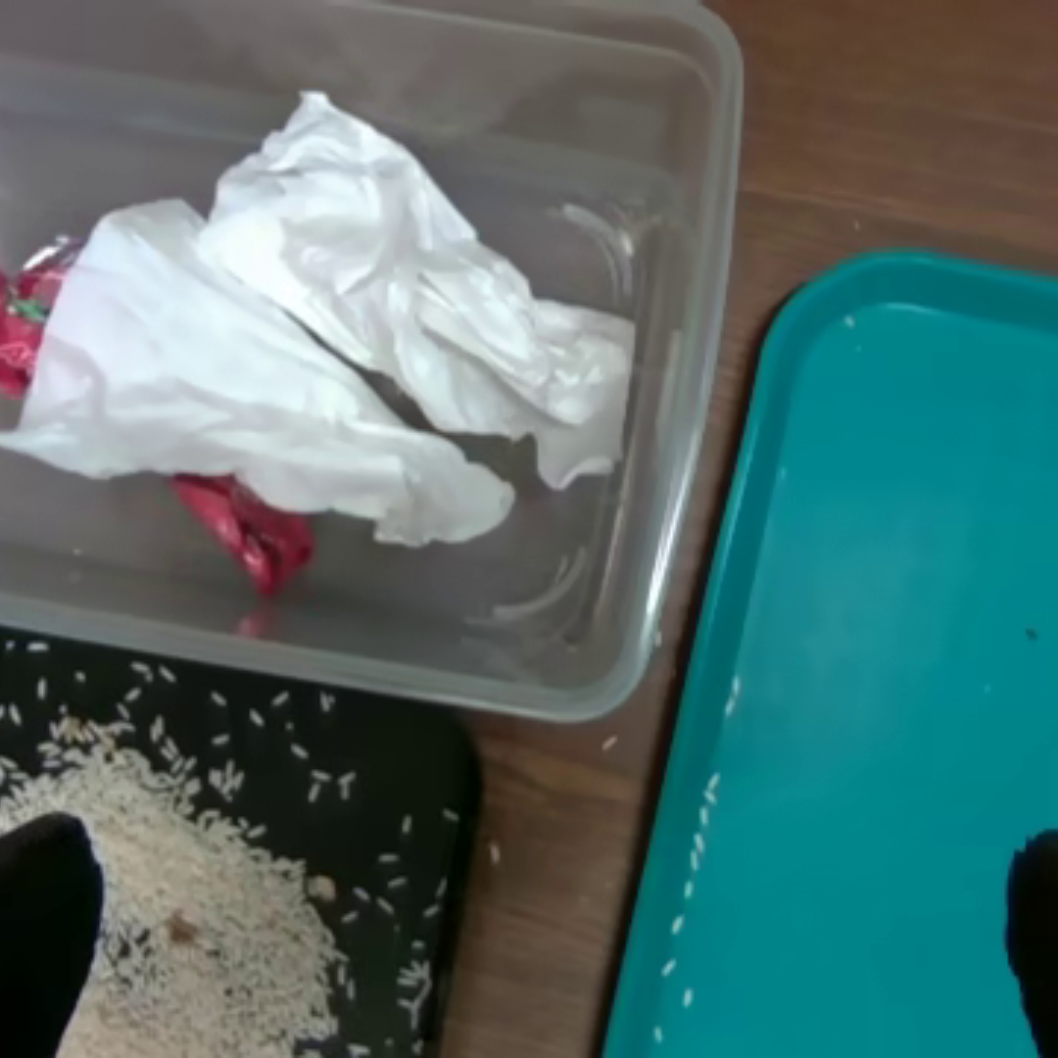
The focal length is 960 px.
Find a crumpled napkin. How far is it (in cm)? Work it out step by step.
Location: (292, 351)
Endpoints: (54, 304), (502, 518)
Size in the image = sqrt((502 - 54)**2 + (518 - 304)**2) = 496 px
Actual size ~ 15.9 cm
Depth = focal length * actual size / size in the image = 960 * 15.9 / 496 = 30.8 cm
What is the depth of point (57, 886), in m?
0.09
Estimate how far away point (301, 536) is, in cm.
32.9
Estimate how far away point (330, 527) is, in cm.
33.7
